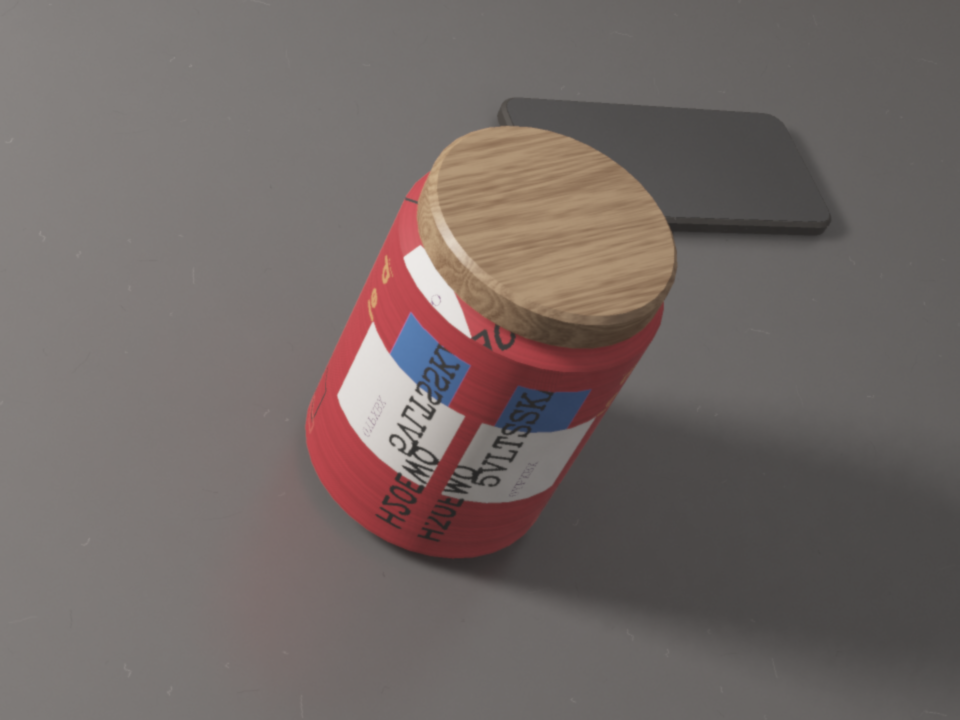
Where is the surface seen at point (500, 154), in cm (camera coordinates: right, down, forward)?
(0.6, -6.4, 60.4)

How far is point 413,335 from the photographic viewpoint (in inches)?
23.29

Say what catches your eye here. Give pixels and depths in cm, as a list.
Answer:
- phone (694, 162): 83.6 cm

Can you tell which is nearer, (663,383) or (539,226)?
(539,226)

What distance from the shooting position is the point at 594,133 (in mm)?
824

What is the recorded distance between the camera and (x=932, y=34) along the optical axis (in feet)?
3.243

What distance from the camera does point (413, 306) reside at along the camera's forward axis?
1.927 ft

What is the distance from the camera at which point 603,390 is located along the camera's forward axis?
60.2 centimetres

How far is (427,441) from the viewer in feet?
2.005

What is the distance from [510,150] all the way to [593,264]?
49 millimetres

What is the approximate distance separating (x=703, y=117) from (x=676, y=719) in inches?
12.27

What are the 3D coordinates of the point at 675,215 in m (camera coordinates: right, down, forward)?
(0.082, -0.060, 0.808)

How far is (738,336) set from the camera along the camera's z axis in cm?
78.6

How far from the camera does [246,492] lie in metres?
0.648

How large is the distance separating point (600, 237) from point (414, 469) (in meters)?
0.097

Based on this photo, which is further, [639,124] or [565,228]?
[639,124]

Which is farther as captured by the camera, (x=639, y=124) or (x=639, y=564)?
(x=639, y=124)

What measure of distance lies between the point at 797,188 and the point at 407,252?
310 mm
